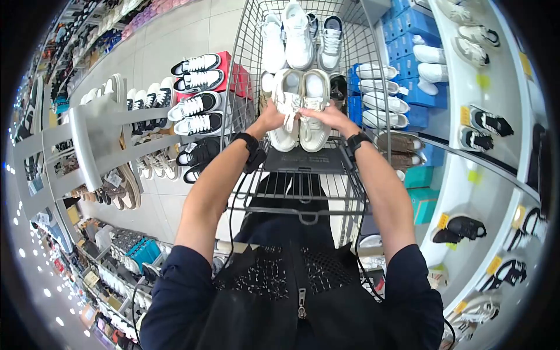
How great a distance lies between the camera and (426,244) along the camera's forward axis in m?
0.635

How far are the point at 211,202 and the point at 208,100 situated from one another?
62.2cm

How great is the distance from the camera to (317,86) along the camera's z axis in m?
0.490

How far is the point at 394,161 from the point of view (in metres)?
0.778

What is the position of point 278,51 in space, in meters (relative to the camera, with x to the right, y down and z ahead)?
(-0.002, -0.483, 0.585)

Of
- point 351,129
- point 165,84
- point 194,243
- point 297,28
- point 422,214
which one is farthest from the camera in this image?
point 422,214

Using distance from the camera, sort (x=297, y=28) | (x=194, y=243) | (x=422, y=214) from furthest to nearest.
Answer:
(x=422, y=214) > (x=297, y=28) > (x=194, y=243)

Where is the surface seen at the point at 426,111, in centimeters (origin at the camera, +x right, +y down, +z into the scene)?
(115.9, -49.7, 100.1)

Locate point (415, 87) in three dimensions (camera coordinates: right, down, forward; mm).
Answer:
(812, -520, 753)

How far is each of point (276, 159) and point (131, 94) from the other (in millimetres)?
1089

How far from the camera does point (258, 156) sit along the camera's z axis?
0.439 metres

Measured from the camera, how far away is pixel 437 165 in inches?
37.35

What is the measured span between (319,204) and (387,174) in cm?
44.1

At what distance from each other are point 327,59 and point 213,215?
711mm

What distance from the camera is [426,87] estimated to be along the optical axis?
2.206 ft

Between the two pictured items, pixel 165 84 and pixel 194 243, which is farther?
pixel 165 84

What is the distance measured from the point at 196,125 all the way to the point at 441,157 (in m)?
1.591

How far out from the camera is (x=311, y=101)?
458mm

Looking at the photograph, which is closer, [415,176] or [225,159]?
[225,159]

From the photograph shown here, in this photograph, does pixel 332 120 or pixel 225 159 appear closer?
pixel 225 159

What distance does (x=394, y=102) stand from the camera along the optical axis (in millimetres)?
748

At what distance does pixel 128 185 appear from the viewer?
527mm

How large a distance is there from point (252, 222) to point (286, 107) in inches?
15.14
